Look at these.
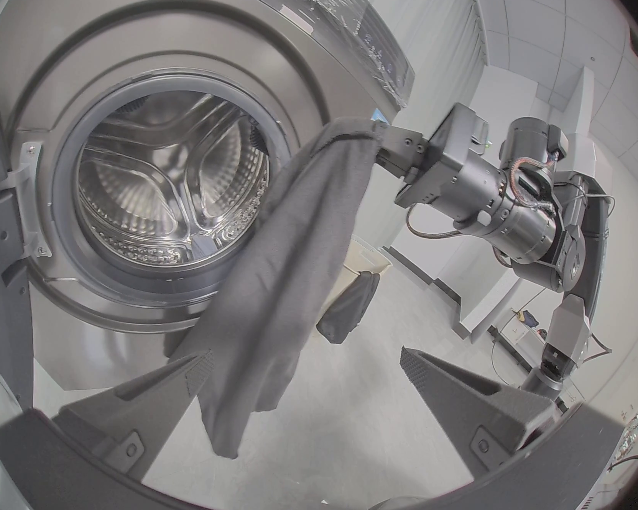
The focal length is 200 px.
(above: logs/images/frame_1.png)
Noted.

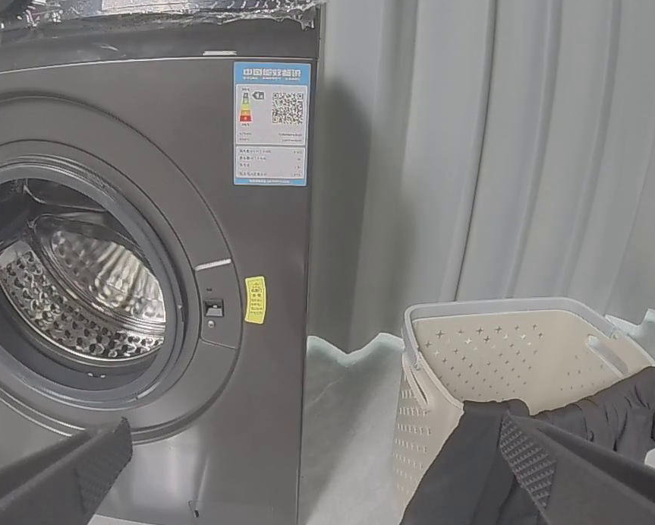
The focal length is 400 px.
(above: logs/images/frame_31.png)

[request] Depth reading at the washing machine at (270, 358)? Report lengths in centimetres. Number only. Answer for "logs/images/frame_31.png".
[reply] 44.5
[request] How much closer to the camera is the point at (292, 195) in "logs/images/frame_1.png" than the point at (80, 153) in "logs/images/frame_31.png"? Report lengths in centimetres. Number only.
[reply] 18.5
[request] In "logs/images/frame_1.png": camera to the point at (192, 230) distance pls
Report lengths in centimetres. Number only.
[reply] 52.1
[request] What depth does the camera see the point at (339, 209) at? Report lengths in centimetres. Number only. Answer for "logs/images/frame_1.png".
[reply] 14.7
